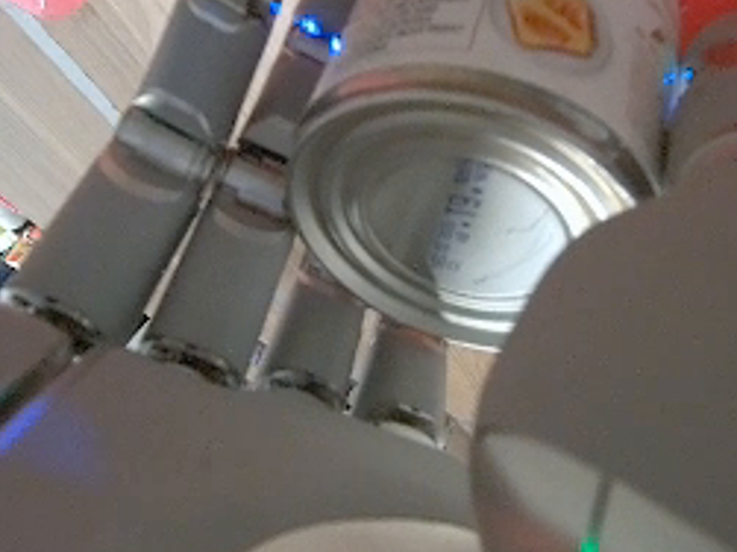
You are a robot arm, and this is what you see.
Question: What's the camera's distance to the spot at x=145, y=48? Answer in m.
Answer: Approximately 0.343 m

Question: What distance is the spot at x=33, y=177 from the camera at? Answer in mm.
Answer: Approximately 553 mm

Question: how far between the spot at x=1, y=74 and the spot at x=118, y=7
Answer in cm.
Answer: Approximately 15.5 cm

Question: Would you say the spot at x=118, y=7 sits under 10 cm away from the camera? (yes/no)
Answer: No

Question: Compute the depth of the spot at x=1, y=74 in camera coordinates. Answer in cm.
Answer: Approximately 43.0 cm

